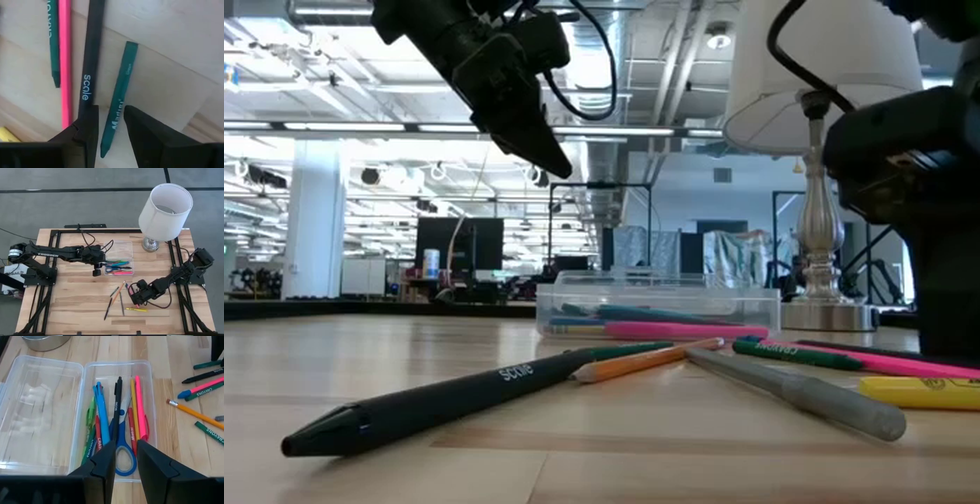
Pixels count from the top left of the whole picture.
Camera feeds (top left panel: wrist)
Question: pointing at the black Scale pen at (91, 55): required horizontal and vertical move
In m, please. Return JSON. Positive means right and down.
Answer: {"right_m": -0.016, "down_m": -0.039}

Question: Which direction along the image's vertical axis must the gripper shift to point at the green Marker at (118, 97)? Return JSON.
Answer: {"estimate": "up"}

Question: hmm, the pink pen at (64, 60)... left of my hand or right? Return JSON.
Answer: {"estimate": "left"}

Question: How far does the green Marker at (118, 97) lie from the point of view of this shot in m? Return JSON.
Answer: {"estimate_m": 0.098}

